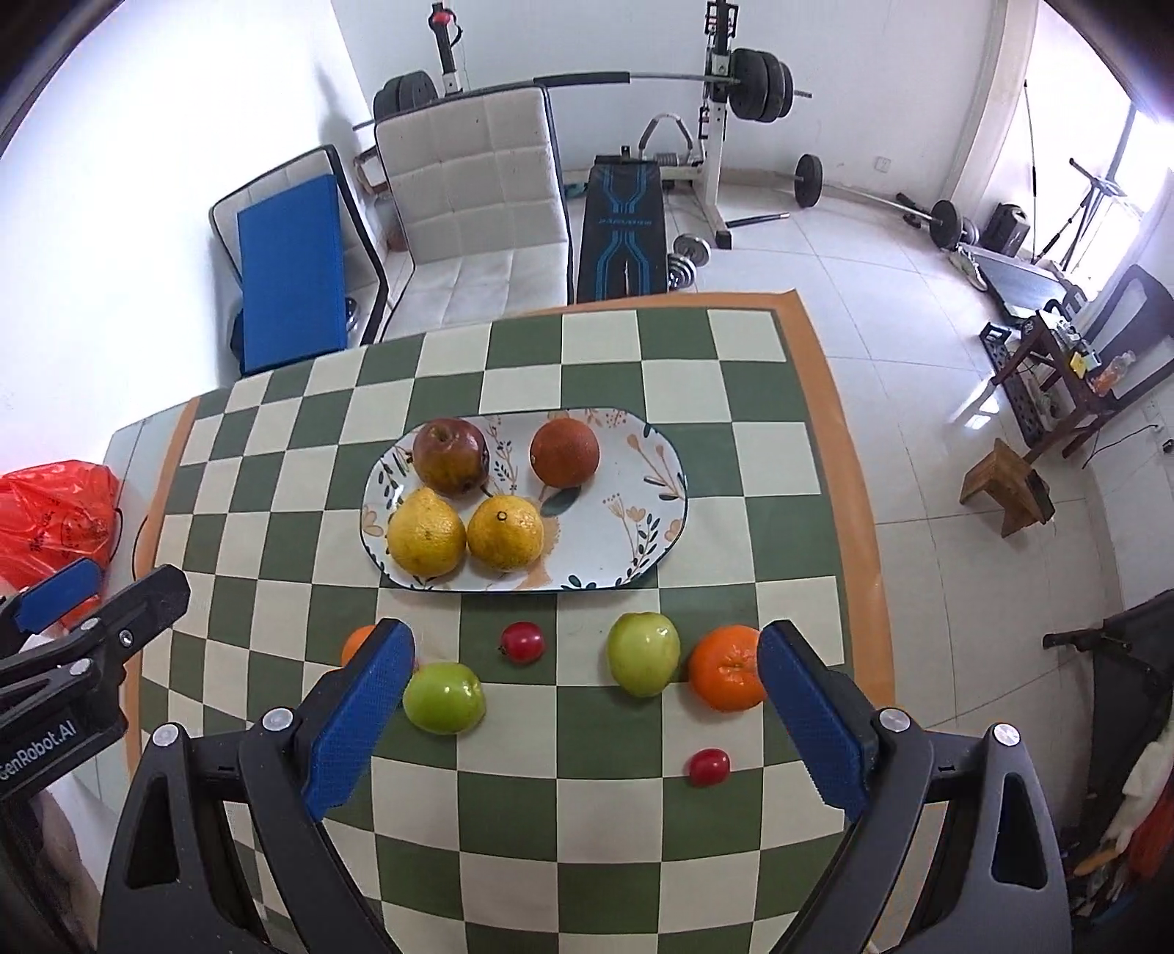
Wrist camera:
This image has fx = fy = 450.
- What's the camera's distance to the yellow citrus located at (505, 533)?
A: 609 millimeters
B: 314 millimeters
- B
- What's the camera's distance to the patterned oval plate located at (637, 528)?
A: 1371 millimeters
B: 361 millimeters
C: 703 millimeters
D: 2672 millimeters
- B
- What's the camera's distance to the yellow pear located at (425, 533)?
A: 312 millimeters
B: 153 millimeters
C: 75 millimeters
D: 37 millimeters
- A
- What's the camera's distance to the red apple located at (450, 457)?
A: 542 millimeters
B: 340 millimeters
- B
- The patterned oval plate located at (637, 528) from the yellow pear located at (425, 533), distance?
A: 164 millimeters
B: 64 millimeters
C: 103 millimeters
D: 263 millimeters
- A
